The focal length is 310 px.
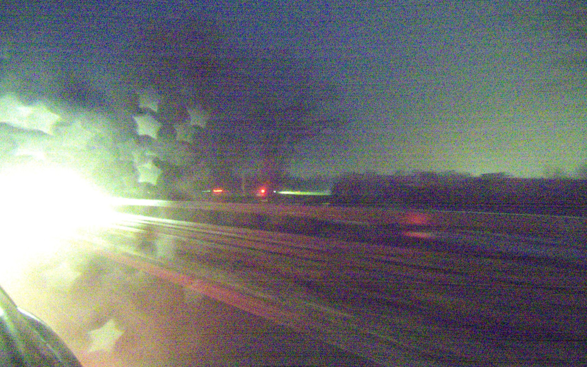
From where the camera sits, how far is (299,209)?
15.1 ft

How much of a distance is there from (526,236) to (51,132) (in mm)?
38615

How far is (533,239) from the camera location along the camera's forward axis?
9.11ft

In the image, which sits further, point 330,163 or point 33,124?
point 33,124

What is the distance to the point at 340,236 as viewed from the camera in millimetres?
17844

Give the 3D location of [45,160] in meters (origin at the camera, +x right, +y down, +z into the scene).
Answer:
(-21.53, -1.89, 27.01)

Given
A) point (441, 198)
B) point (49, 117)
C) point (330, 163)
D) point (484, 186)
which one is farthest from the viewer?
point (441, 198)

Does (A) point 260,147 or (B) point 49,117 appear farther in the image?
(B) point 49,117

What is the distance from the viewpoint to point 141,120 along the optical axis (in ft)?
39.8

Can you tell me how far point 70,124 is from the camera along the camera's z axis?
31256 millimetres

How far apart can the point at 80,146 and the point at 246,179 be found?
49732 millimetres

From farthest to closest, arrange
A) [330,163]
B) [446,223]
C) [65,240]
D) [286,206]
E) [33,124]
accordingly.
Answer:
[33,124], [330,163], [65,240], [286,206], [446,223]

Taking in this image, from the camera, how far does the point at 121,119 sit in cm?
1281

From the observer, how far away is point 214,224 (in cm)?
2030

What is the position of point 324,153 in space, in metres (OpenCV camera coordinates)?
(2.06, -1.64, 17.71)

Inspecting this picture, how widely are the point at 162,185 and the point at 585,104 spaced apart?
116 feet

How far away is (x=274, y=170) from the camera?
739 inches

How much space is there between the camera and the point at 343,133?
16.7 meters

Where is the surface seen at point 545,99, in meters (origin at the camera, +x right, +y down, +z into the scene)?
(4.65, -1.46, 5.52)

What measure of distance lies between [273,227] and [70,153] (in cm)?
2398

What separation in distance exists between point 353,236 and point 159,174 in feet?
75.9

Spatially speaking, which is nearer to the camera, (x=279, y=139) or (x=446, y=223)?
(x=446, y=223)

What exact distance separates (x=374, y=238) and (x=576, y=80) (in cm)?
1268
